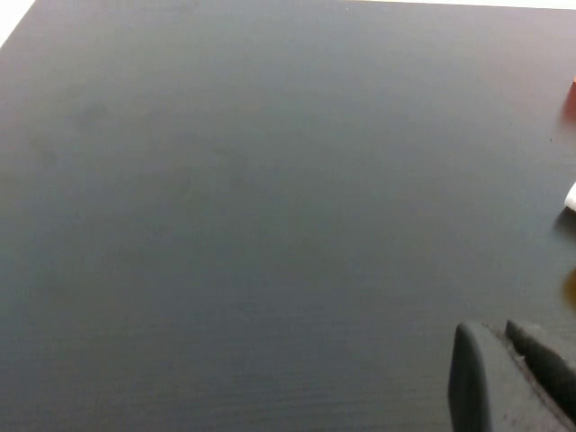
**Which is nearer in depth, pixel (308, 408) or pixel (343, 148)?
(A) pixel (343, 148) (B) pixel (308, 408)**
(B) pixel (308, 408)

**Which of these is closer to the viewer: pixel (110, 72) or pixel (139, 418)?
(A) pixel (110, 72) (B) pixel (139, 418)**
(B) pixel (139, 418)

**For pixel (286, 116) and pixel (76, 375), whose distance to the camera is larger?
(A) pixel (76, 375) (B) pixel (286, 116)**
(B) pixel (286, 116)

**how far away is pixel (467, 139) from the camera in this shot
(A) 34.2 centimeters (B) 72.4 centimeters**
(A) 34.2 centimeters

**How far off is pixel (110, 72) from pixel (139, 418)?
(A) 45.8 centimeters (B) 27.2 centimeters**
(B) 27.2 centimeters

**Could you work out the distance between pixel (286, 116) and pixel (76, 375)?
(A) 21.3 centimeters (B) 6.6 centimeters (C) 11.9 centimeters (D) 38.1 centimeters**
(A) 21.3 centimeters

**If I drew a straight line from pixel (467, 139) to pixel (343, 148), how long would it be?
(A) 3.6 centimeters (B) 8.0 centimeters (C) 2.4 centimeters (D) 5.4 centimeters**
(B) 8.0 centimeters

